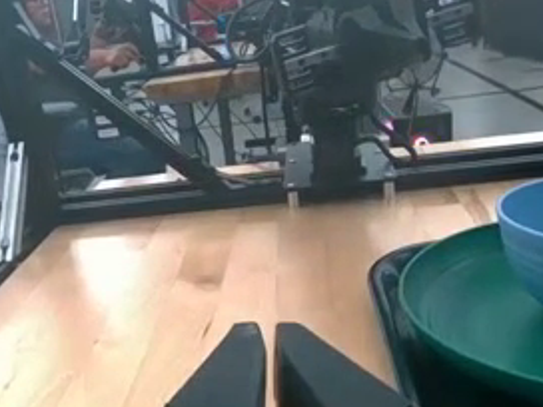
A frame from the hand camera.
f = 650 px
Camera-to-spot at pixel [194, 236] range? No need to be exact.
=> 70 centimeters
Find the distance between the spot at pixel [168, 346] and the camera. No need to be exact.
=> 47 centimeters
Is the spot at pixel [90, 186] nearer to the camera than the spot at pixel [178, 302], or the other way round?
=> the spot at pixel [178, 302]
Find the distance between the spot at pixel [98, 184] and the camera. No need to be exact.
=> 91 centimeters
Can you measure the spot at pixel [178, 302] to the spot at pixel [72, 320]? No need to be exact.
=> 9 centimeters
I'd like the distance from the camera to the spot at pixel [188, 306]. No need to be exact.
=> 53 centimeters
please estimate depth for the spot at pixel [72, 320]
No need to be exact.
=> 53 centimeters
